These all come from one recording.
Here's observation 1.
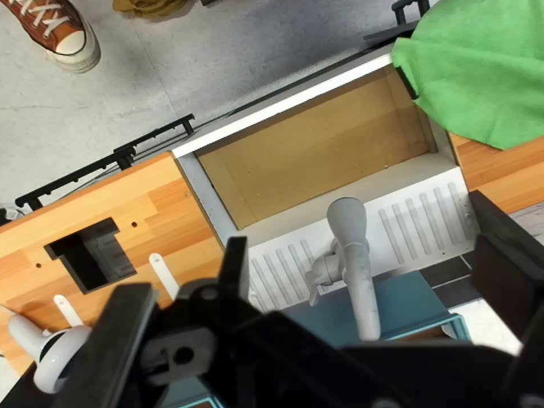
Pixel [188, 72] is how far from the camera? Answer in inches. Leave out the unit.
42.2
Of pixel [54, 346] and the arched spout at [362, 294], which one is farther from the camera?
pixel [54, 346]
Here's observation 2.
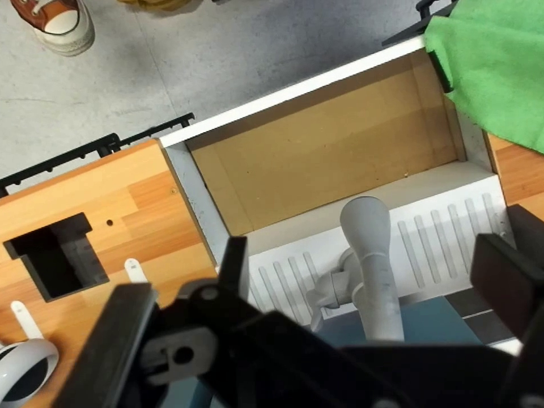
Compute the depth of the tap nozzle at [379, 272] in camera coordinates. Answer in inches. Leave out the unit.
10.1
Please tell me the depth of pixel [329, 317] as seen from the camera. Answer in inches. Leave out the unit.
17.4
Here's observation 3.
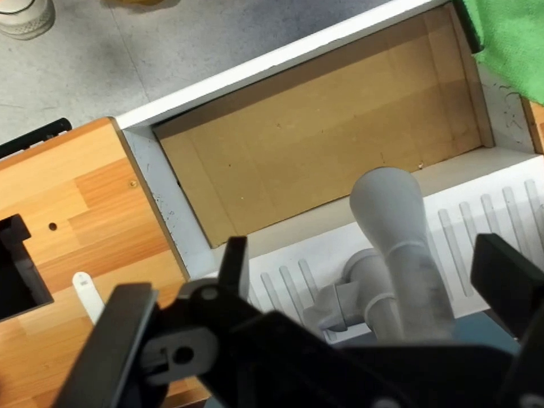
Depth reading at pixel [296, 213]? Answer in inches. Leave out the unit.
18.6
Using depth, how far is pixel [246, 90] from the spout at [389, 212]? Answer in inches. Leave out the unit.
11.4
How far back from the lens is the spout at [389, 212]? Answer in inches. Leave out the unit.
7.5
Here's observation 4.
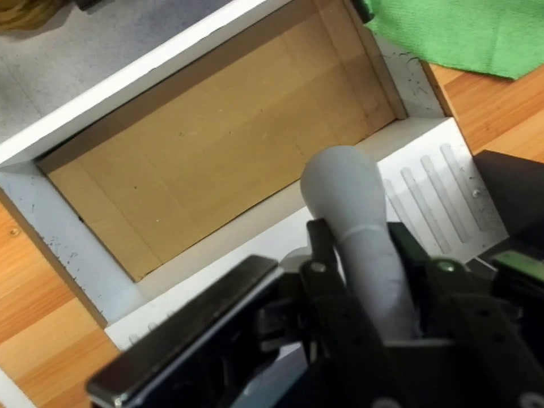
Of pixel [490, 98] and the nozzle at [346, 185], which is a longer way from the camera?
pixel [490, 98]
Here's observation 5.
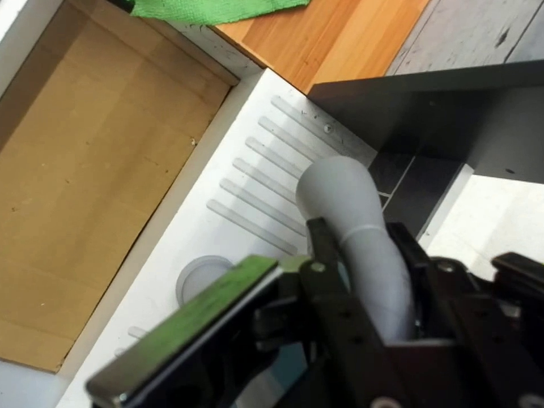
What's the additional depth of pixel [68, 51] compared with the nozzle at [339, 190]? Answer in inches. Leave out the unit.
7.2
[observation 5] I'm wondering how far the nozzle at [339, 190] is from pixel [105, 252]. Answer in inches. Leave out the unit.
11.7
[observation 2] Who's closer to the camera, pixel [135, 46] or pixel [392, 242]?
pixel [392, 242]
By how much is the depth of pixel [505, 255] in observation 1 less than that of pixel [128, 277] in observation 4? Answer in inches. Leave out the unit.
12.4
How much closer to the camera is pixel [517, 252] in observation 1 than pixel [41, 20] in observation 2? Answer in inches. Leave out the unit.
20.3
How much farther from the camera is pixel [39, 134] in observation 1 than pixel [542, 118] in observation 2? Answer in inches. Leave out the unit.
30.2
